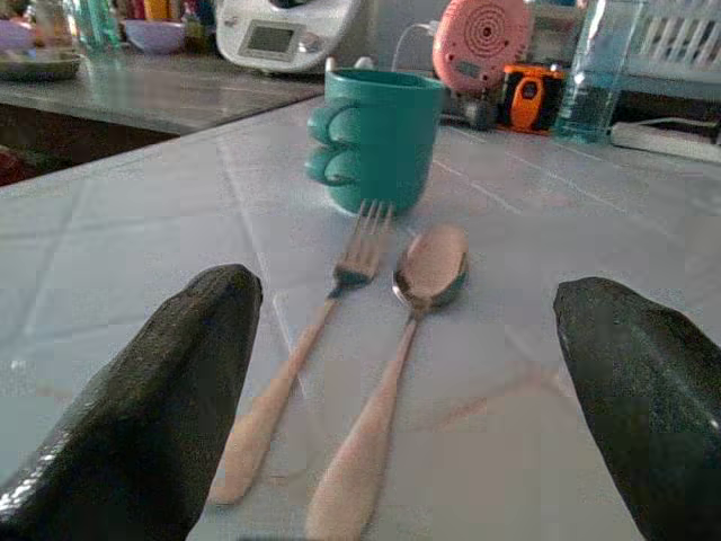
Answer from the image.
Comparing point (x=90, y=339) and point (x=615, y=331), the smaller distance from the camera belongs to point (x=615, y=331).
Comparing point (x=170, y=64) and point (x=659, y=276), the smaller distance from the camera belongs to point (x=659, y=276).
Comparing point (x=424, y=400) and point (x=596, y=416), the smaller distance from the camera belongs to point (x=596, y=416).
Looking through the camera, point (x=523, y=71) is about 0.632 m away.
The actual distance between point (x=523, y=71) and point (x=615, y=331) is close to 0.647 m.
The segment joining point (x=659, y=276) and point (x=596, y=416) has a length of 0.259 m.
